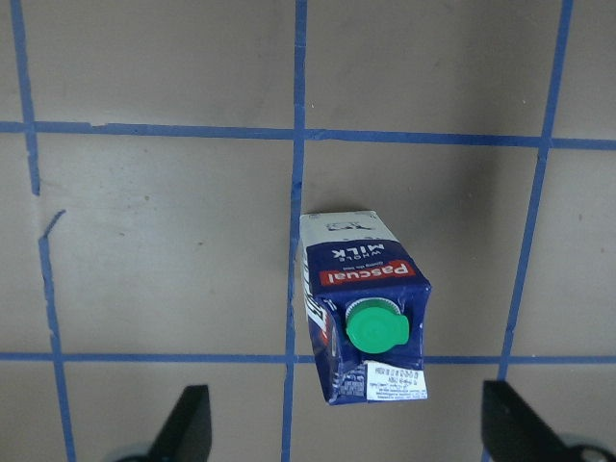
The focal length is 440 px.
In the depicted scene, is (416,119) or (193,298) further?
(193,298)

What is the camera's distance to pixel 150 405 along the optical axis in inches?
19.32

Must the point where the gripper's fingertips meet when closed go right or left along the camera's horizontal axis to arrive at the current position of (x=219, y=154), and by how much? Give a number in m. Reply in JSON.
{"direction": "left", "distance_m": 0.099}

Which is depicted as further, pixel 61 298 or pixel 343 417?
pixel 343 417

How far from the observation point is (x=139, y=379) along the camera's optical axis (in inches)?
18.92

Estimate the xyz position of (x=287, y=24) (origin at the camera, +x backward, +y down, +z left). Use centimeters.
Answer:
(-38.9, -17.8, 2.3)

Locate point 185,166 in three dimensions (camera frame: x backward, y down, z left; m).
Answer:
(-0.419, -0.058, 0.121)

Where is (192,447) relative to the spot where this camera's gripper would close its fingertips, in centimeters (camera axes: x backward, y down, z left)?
(3.5, 0.1, 4.5)

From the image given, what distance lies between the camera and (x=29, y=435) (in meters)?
0.49

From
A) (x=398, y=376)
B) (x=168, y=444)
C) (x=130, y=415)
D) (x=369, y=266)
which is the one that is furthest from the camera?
(x=130, y=415)

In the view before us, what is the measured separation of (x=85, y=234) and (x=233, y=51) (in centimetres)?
22.5

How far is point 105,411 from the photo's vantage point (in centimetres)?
49.0

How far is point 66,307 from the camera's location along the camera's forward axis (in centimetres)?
45.3

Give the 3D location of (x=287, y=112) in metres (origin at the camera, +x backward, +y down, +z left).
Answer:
(-0.410, -0.107, 0.024)

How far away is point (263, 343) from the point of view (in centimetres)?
47.6

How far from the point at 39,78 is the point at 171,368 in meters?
0.31

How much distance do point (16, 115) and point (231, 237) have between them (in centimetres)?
22.0

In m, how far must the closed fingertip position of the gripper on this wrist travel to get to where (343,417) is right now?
0.38

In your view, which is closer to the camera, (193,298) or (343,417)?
(193,298)

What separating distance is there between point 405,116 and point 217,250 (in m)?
0.22

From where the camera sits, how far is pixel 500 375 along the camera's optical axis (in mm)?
503

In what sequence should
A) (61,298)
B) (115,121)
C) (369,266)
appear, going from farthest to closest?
(61,298), (115,121), (369,266)

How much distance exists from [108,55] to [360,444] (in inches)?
19.15

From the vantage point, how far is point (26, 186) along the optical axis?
16.39 inches

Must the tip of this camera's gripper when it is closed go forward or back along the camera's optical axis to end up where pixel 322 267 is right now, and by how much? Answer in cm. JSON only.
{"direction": "forward", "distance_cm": 13.7}

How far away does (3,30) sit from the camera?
378 mm

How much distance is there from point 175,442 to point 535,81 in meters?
0.43
